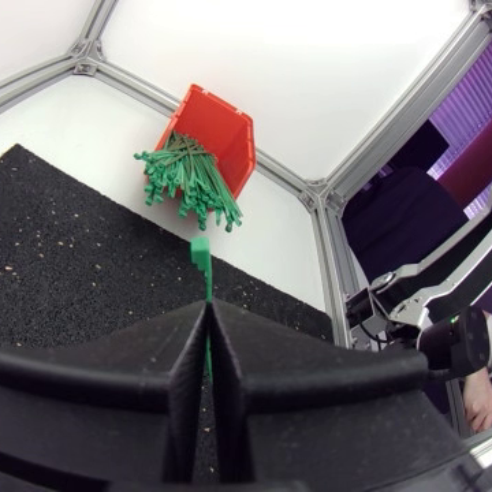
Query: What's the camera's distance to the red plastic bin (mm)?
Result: 609
